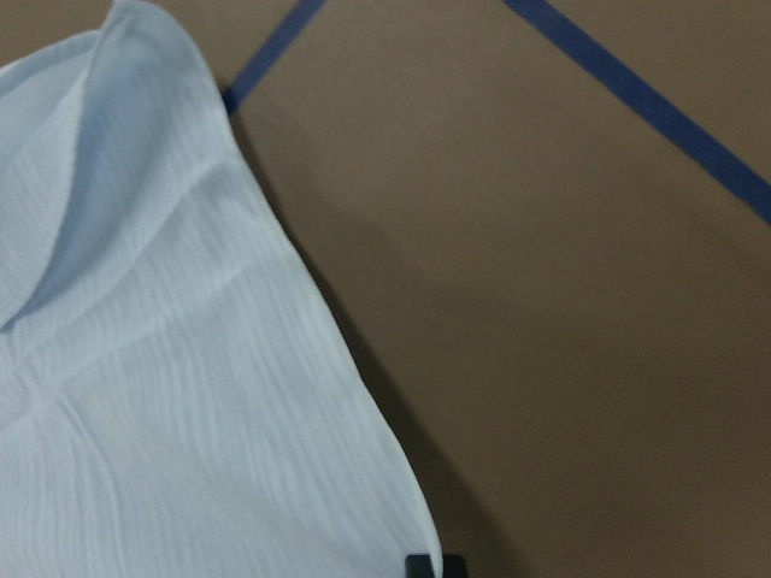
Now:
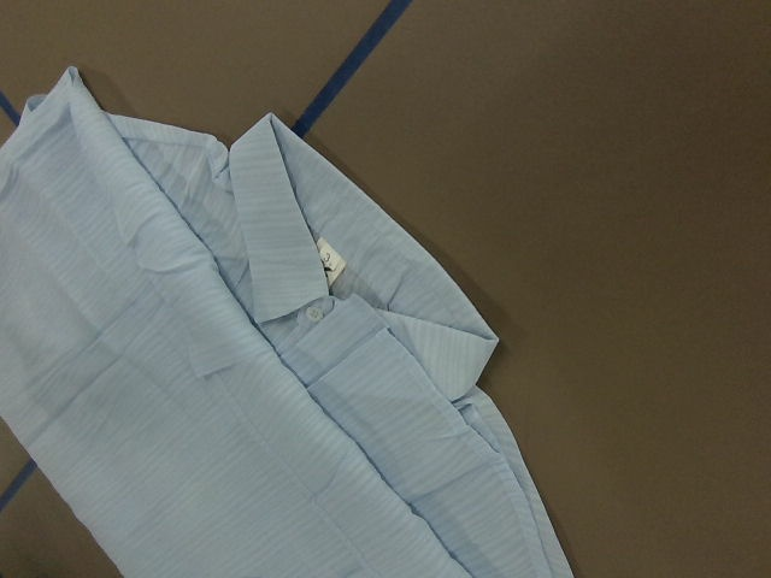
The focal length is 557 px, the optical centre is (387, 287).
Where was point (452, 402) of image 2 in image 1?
out of view
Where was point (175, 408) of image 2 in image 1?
out of view
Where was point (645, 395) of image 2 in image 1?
out of view
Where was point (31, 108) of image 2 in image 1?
out of view
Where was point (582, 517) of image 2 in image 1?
out of view
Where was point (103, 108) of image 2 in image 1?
out of view
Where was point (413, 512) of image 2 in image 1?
out of view
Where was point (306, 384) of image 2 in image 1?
out of view
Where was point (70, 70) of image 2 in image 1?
out of view
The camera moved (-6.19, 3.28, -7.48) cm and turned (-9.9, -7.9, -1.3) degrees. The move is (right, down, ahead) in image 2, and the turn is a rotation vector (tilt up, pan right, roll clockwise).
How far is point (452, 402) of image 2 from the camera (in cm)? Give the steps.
Match in image 1: out of view, so can't triangulate
Depth by eye ~ 33.0 cm
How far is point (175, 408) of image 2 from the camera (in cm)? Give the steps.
Match in image 1: out of view, so can't triangulate
Depth by eye ~ 42.7 cm
